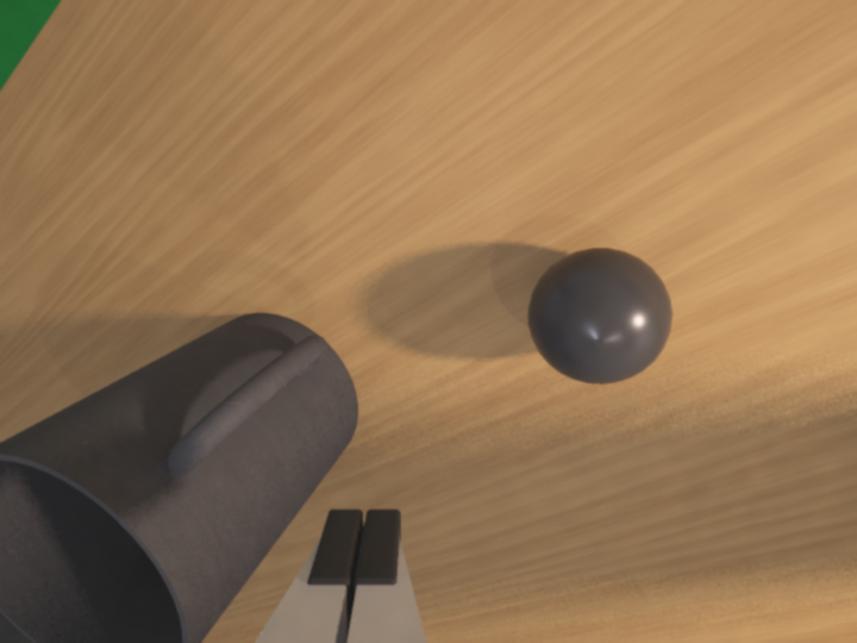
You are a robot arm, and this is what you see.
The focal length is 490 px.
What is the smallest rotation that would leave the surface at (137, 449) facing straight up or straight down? 90°
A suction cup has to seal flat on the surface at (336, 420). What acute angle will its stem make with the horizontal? 0°
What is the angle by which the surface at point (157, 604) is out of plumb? 0°
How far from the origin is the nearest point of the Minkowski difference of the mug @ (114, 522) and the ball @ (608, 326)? 85mm
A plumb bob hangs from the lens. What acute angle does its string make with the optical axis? 26°
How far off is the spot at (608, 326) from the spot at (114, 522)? 233mm
